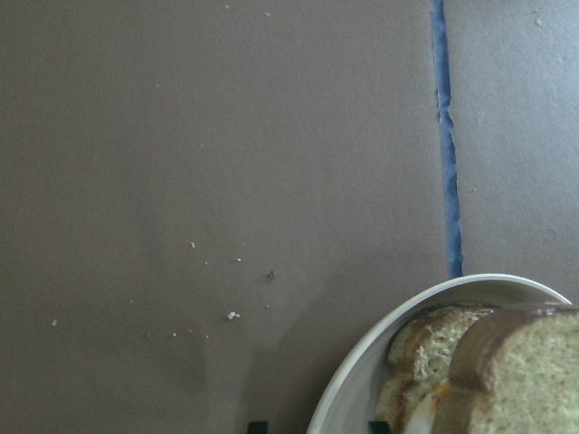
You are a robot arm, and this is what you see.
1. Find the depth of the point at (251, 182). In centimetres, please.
19.4cm
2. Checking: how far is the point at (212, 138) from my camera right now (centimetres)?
18.9cm
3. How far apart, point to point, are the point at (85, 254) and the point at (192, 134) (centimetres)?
6.7cm
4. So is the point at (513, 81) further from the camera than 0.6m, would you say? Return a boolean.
False
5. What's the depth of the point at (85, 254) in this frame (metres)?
0.168m
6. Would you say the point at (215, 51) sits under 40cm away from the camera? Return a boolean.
True
